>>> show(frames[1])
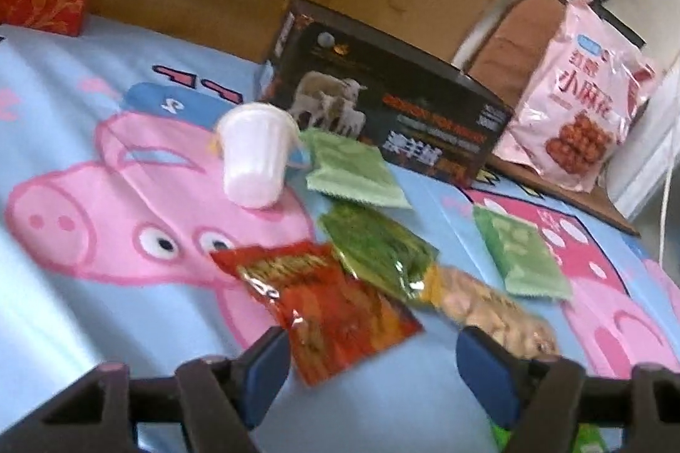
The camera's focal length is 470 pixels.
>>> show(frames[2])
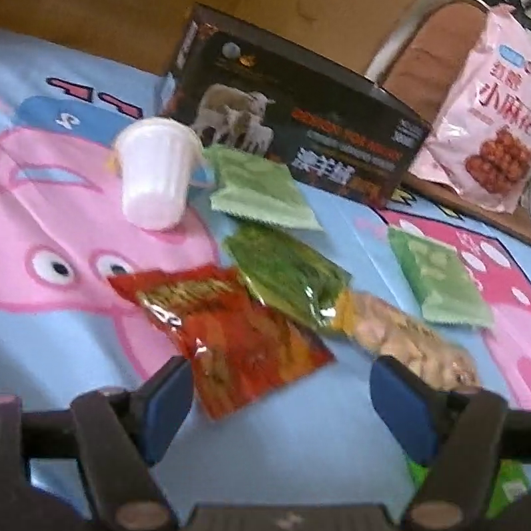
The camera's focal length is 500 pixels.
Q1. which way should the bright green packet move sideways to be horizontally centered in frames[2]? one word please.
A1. Left.

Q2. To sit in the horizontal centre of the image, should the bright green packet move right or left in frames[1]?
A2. Left.

